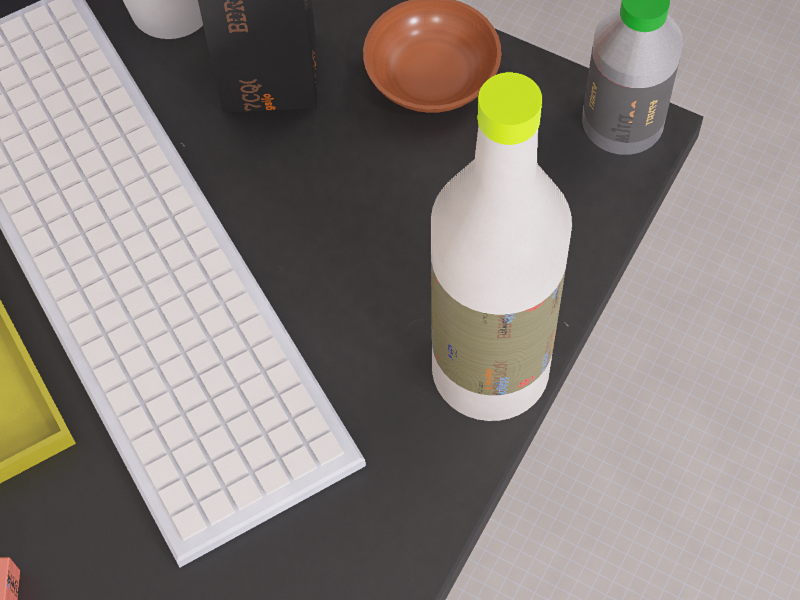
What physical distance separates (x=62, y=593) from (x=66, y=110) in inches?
13.52

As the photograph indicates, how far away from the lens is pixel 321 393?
0.967 m

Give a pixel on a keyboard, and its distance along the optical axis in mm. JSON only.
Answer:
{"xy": [152, 293], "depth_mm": 999}

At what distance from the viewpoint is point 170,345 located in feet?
3.219

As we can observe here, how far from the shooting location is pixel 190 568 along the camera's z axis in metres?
0.930

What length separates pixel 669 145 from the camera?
3.487 ft

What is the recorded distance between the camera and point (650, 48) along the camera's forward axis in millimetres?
969

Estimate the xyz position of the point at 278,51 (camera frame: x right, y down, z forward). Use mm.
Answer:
(-81, -166, 1022)

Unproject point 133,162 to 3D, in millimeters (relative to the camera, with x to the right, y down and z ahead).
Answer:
(-183, -94, 1046)

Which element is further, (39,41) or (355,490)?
(39,41)

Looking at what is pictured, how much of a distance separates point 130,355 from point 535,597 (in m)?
0.708

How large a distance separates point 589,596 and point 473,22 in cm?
69.7

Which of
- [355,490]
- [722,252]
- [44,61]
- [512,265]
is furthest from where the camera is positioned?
[722,252]

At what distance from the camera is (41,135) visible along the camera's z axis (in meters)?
1.058

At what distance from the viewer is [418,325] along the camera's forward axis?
1.003 metres

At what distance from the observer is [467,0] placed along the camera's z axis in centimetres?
190.8

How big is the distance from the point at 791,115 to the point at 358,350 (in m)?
0.992

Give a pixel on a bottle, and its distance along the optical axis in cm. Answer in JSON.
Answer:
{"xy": [498, 262], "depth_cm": 79.7}

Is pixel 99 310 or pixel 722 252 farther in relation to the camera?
pixel 722 252
